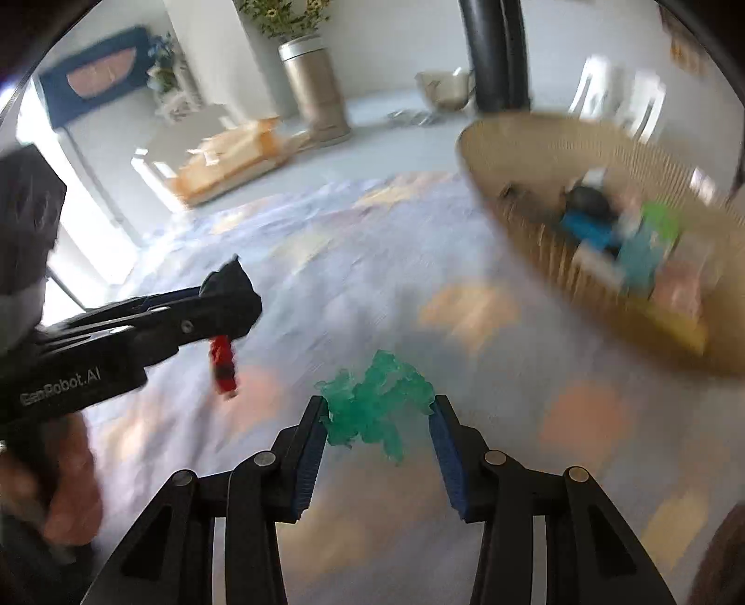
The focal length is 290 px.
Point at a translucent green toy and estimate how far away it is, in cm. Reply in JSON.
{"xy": [361, 408], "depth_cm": 11.1}
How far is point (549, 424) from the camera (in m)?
0.111
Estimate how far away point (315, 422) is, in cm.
9.5
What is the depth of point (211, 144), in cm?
33.5
